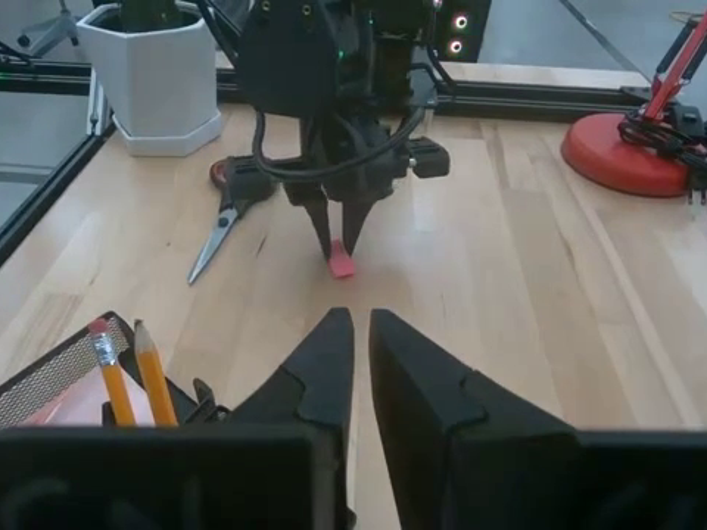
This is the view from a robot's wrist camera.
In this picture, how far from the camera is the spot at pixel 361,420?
32.7 centimetres
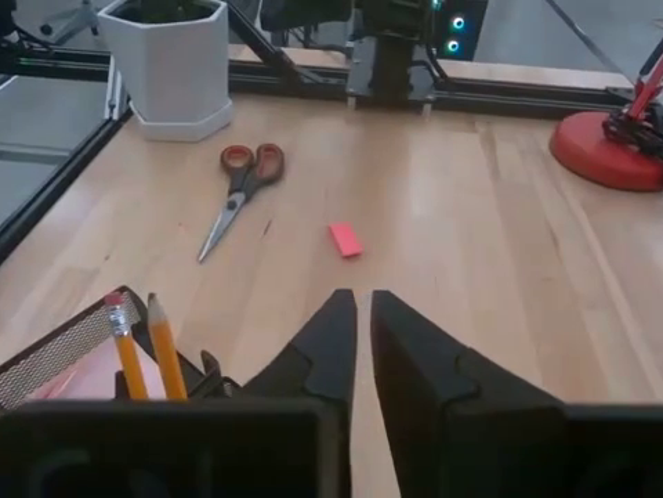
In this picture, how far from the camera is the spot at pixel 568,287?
41.2 centimetres
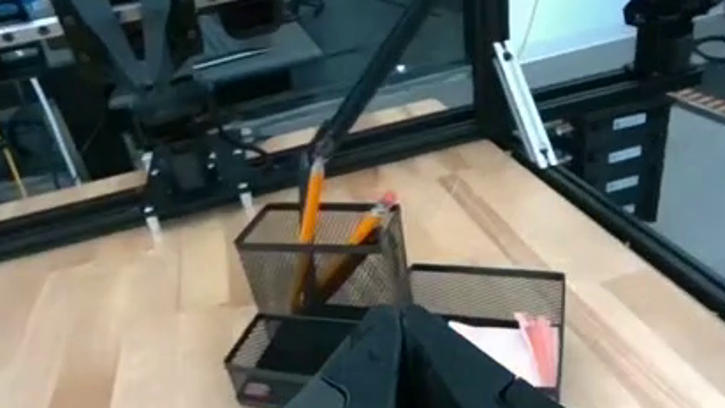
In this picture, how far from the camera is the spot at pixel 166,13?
32.9 centimetres
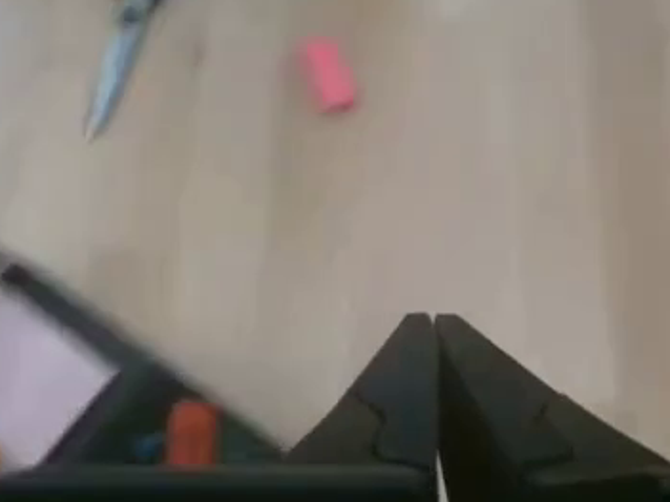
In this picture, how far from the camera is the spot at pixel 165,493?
3.6 centimetres
